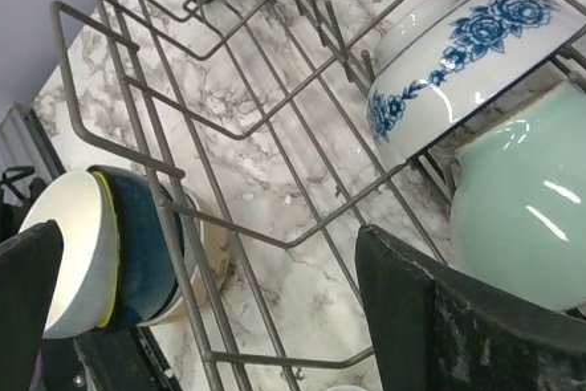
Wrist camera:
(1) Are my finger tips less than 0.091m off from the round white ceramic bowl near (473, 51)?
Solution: no
